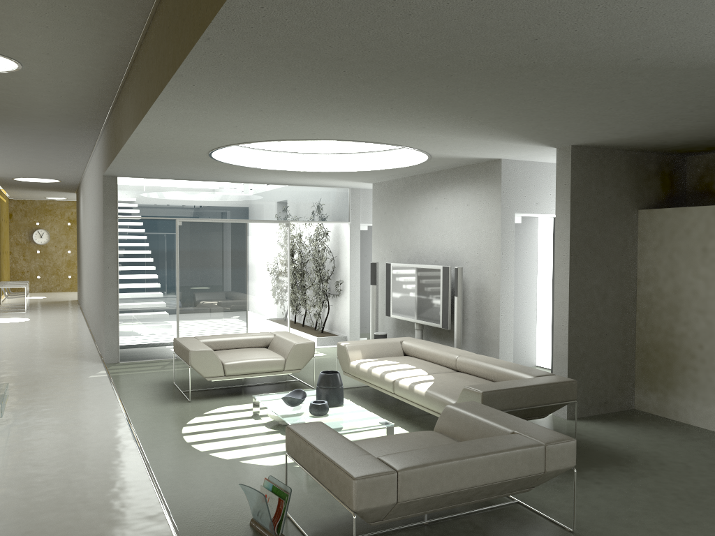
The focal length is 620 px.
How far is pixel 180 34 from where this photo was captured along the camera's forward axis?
3391 millimetres

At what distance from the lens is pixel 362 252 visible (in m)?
10.9

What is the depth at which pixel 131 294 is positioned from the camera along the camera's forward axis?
29.7ft

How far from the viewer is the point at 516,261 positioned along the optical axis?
732 centimetres

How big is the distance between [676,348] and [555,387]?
1.75 metres

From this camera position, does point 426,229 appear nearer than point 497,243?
No

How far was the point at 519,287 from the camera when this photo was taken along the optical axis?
7.36 meters

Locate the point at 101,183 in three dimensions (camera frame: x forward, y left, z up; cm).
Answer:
(905, 374, 124)

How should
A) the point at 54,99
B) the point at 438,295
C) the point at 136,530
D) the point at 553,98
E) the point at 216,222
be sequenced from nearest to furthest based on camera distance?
the point at 136,530, the point at 553,98, the point at 54,99, the point at 438,295, the point at 216,222

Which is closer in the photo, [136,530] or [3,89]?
[136,530]

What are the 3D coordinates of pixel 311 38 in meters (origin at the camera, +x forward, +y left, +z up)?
(2.94, 0.22, 1.09)

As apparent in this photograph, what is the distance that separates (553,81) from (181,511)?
11.6 feet

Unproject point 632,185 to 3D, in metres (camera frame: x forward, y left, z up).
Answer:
(6.42, -2.86, 0.85)

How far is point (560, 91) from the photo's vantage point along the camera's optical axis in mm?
3945

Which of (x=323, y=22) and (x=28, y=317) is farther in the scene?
(x=28, y=317)

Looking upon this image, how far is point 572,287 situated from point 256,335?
12.7ft

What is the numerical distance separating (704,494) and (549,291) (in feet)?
11.6

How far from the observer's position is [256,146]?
7.80 m

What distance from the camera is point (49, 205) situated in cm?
2202

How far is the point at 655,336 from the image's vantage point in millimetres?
6305

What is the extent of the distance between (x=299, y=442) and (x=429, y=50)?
2331mm

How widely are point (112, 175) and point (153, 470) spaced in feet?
17.6

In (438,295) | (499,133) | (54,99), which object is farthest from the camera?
(438,295)
